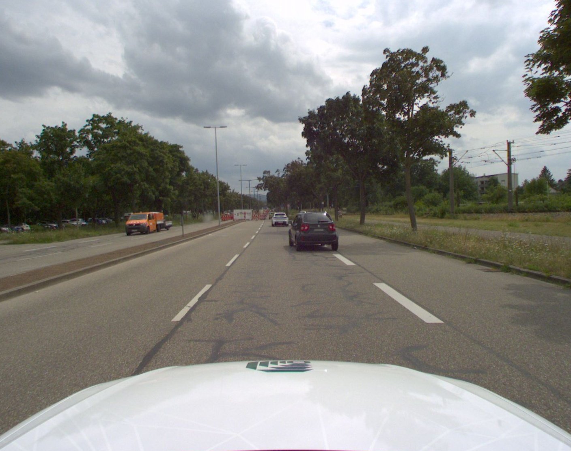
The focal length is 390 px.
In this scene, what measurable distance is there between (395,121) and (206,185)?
59.9m

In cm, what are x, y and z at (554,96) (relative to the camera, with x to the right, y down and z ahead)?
(614, -291, 911)

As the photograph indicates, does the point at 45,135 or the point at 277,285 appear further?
the point at 45,135

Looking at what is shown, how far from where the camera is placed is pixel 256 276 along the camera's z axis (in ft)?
30.6

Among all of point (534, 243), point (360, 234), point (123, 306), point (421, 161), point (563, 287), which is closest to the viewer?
point (123, 306)

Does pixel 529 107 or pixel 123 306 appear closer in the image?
pixel 123 306

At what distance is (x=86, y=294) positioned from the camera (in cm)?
739

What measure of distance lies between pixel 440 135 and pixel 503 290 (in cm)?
1312

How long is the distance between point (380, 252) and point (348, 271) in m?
5.11

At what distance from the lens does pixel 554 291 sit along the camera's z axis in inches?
291

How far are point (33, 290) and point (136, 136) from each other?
41711mm

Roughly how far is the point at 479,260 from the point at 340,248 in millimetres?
5005

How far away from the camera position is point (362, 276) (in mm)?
9290

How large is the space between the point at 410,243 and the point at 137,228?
2486cm

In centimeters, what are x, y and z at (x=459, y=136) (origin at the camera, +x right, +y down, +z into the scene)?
(799, -405, 1828)

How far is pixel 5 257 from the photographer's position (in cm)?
1715

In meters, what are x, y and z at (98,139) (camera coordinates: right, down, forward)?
(-25.54, -11.61, 52.50)

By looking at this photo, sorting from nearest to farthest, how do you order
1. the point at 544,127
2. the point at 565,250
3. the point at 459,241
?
the point at 544,127 → the point at 565,250 → the point at 459,241

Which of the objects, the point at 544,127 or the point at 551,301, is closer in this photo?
the point at 551,301

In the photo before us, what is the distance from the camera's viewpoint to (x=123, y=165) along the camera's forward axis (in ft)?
137

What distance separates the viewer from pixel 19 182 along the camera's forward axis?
130ft

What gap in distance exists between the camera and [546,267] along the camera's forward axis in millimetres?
8963

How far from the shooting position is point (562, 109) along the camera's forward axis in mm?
9227
